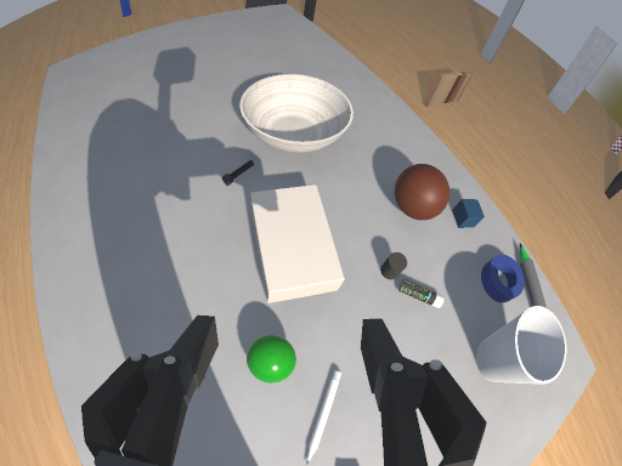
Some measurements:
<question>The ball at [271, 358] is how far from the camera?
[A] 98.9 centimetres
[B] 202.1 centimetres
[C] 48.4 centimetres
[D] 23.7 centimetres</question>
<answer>D</answer>
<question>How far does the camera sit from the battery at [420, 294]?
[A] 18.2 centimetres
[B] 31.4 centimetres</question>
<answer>B</answer>
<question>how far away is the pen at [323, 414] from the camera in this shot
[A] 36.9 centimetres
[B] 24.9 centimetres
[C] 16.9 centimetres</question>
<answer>B</answer>
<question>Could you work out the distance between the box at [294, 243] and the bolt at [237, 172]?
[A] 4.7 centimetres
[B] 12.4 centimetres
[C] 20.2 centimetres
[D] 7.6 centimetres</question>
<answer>B</answer>
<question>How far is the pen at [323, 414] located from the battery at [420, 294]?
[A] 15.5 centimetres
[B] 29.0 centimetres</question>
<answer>A</answer>
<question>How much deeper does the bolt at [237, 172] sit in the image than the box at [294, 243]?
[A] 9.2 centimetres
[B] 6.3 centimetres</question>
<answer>B</answer>
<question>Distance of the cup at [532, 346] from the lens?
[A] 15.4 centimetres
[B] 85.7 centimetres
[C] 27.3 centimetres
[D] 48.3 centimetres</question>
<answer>C</answer>
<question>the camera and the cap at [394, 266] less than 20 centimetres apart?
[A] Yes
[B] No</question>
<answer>B</answer>
